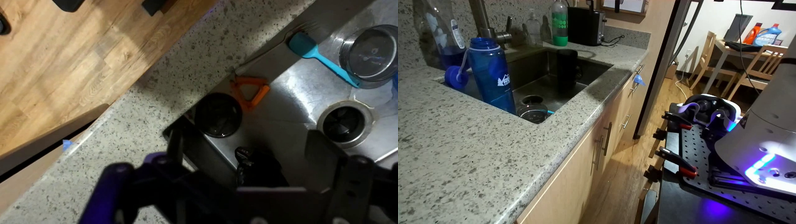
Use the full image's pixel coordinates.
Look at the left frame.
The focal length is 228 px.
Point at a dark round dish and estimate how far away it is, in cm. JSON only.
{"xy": [219, 114], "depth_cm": 52.7}
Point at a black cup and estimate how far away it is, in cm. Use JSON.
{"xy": [261, 169], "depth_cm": 42.4}
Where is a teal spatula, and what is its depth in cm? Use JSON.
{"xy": [323, 60], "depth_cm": 47.4}
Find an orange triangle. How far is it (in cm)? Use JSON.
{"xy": [250, 90], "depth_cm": 51.1}
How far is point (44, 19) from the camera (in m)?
1.288
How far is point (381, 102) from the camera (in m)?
0.491
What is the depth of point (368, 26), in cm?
44.6
